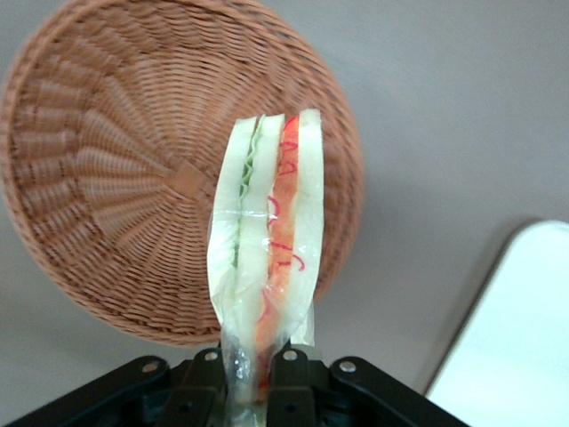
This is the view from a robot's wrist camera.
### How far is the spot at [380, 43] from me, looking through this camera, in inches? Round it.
11 in

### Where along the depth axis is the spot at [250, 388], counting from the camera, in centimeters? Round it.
12 cm

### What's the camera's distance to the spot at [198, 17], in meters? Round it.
0.24 m

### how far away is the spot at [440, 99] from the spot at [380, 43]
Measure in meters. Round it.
0.07 m

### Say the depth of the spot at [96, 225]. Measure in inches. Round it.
13 in

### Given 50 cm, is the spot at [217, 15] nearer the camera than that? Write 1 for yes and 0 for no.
1

